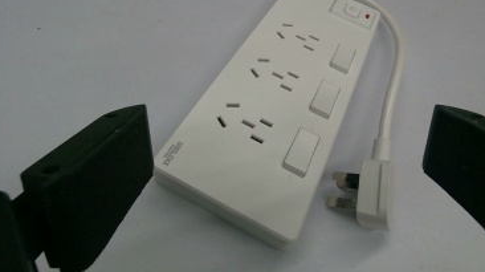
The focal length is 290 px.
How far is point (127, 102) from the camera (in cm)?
19.4
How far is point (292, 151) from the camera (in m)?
0.17
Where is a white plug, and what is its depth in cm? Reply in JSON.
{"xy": [369, 183], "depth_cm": 15.8}
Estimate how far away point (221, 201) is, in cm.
14.7
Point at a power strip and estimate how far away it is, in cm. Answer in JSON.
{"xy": [243, 157], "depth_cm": 16.2}
